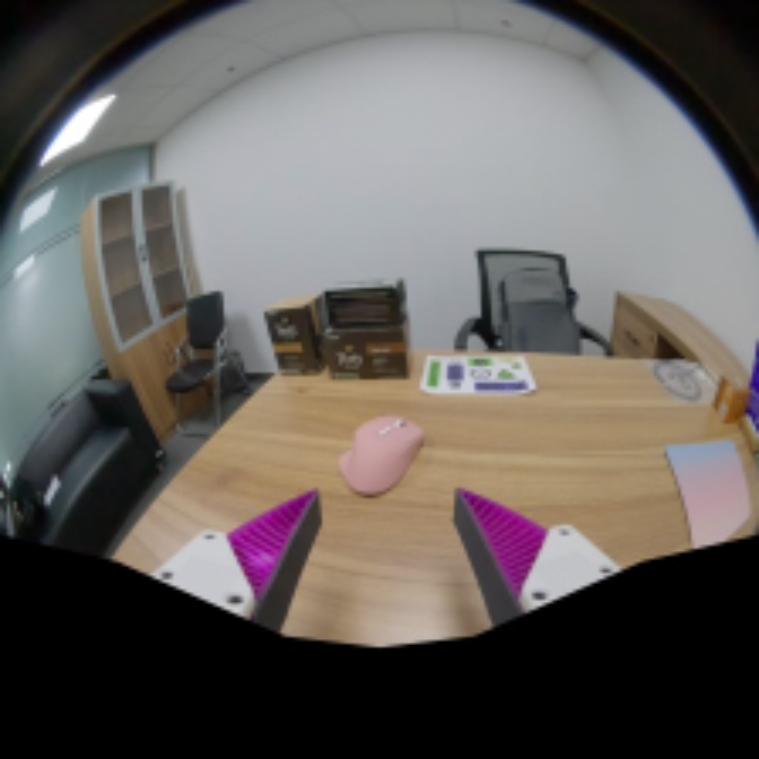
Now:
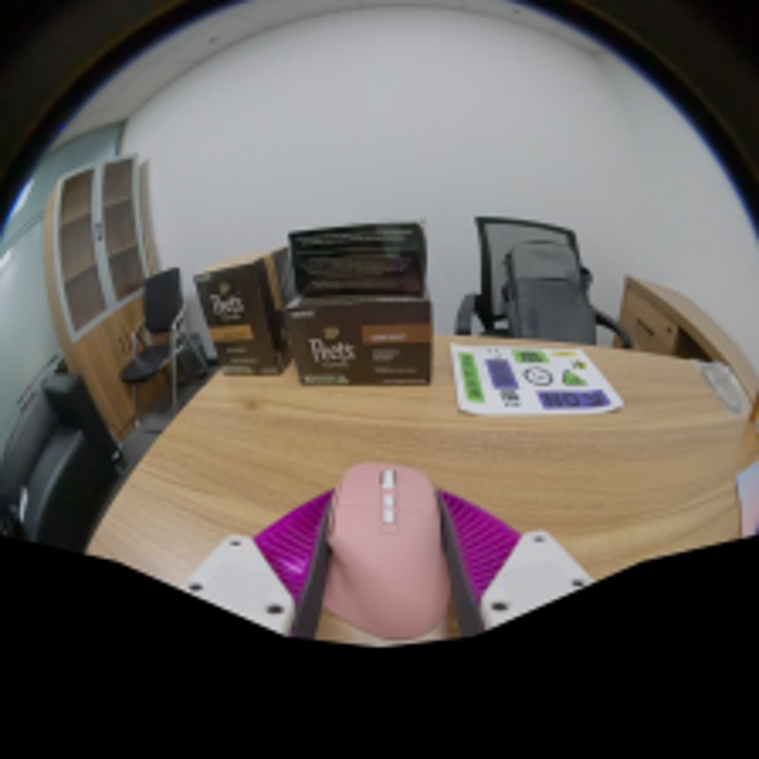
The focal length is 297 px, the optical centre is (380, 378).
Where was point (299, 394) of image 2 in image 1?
[330, 384]
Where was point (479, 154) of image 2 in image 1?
[482, 188]
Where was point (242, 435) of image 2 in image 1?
[296, 405]
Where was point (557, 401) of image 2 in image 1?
[487, 387]
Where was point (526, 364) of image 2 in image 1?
[475, 366]
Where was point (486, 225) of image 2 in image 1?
[485, 257]
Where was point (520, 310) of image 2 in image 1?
[511, 329]
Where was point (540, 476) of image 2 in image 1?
[458, 423]
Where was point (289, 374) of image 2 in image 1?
[325, 373]
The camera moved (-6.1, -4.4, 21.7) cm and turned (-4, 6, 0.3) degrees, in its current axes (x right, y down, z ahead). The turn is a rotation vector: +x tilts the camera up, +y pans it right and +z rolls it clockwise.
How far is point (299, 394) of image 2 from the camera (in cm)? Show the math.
In image 1: (330, 384)
Lens distortion: small
Without the rotation = (330, 384) rotated by (4, -6, -0.3) degrees = (297, 363)
Parallax in y = 363 − 394 = -31 px
Pixels from centre = 363 − 378 = -15 px
Depth = (focal length × move down − pixels from centre × move ahead) / parallax = (297 × (-4.4) − (-15) × 21.7) / (-31) = (-1306.8 − (-325.5)) / (-31) = -981.3 / (-31) = 31.7 cm
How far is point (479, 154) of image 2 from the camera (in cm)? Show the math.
In image 1: (482, 188)
Lens distortion: too large to triangulate
Estimated depth ≈ 105.0 cm
